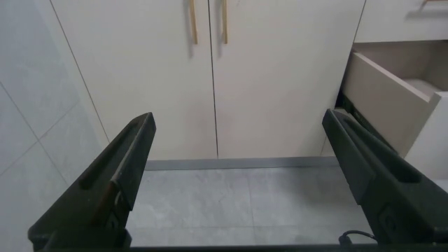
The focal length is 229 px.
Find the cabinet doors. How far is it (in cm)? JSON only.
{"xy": [210, 70], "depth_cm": 69.8}
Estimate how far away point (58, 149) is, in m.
0.650
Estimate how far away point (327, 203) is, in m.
0.879
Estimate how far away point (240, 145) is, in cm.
88.5
